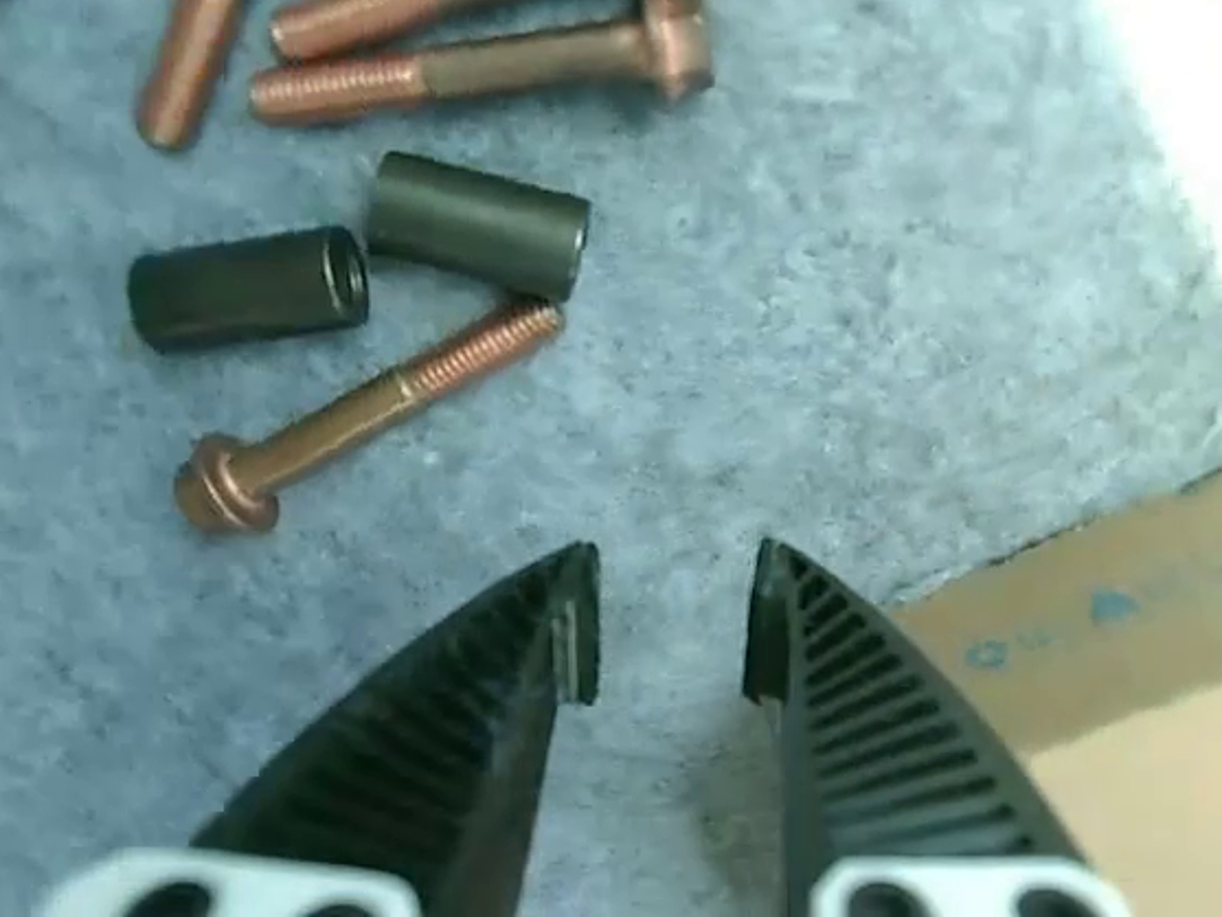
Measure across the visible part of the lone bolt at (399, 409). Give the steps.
True size ≈ 6.8 cm
Edge pixels: (180, 507), (531, 352)
Size in pixels = √((531 - 180)² + (507 - 352)²) = 384 px
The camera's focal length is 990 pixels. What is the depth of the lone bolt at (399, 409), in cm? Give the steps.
Depth = focal length × true size / size in pixels = 990 × 6.8 / 384 = 17.5 cm
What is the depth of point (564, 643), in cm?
11.5
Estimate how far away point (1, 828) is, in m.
0.213
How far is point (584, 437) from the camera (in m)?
0.187
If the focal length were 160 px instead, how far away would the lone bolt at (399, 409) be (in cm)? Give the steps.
Depth = focal length × true size / size in pixels = 160 × 6.8 / 384 = 2.8 cm
